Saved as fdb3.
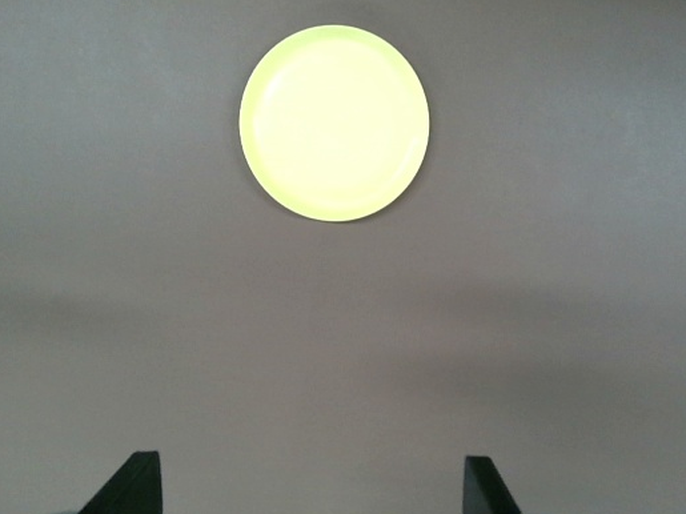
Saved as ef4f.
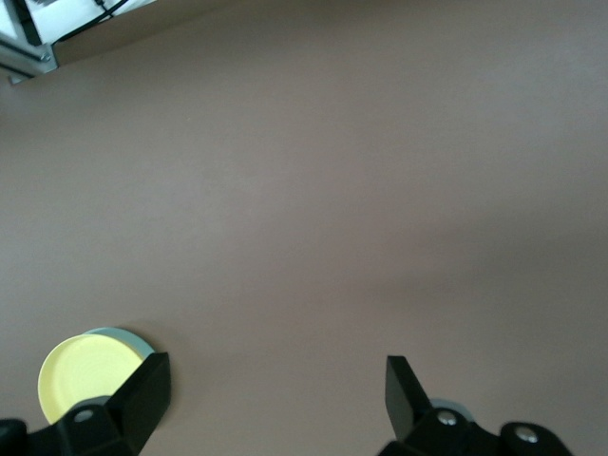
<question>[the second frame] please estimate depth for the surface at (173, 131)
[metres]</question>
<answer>0.547 meters</answer>
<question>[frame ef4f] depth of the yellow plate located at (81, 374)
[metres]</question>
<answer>0.580 meters</answer>
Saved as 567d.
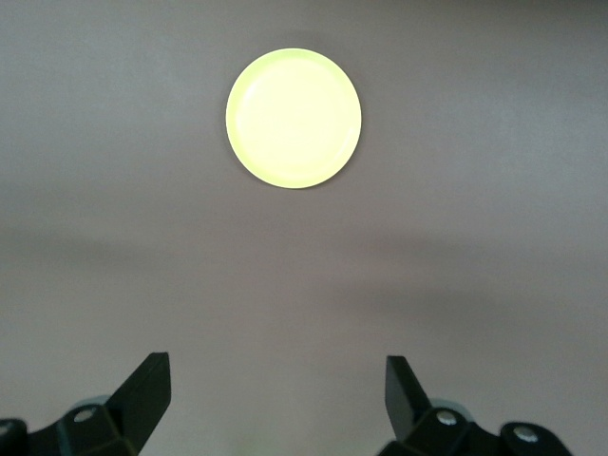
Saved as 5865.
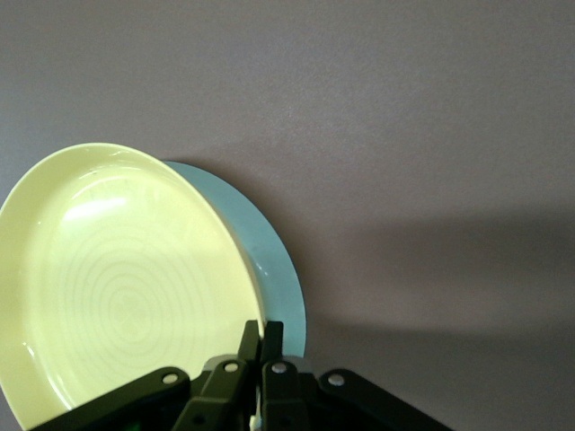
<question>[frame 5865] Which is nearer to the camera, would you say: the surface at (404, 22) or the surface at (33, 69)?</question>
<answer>the surface at (404, 22)</answer>
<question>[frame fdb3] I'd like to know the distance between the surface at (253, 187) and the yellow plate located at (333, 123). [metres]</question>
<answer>0.105 meters</answer>
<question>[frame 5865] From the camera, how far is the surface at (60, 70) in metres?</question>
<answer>0.232 meters</answer>
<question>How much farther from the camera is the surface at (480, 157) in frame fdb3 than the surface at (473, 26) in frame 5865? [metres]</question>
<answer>0.381 meters</answer>
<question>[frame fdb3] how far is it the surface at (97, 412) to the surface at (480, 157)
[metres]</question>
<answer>0.508 meters</answer>
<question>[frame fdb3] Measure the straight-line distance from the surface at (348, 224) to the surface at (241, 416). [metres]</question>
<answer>0.250 meters</answer>
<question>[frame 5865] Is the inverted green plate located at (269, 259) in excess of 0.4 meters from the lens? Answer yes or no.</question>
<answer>no</answer>
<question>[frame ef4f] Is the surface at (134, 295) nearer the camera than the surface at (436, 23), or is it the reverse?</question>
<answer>the surface at (436, 23)</answer>
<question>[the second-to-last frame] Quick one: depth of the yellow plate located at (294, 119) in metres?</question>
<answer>0.514 meters</answer>
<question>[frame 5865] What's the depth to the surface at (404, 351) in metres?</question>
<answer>0.176 meters</answer>
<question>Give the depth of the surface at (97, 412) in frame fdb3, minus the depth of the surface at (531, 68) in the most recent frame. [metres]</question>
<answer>0.437 meters</answer>
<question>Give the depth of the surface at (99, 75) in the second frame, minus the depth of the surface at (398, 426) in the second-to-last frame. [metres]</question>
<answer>0.424 meters</answer>
